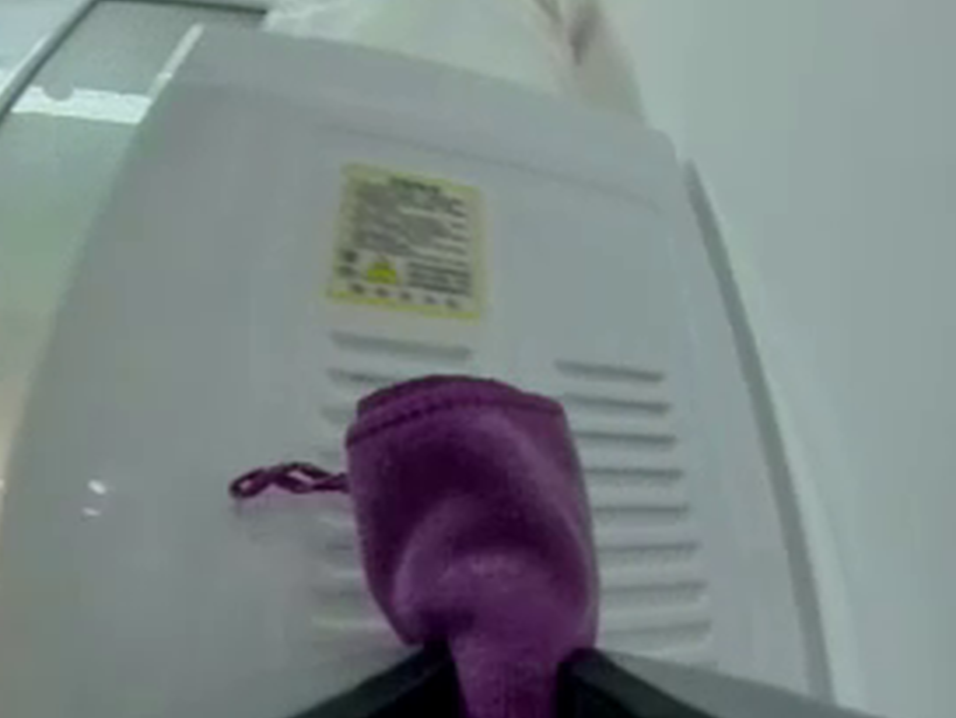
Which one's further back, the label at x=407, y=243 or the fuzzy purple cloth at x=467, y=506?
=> the label
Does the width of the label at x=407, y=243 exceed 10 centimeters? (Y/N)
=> N
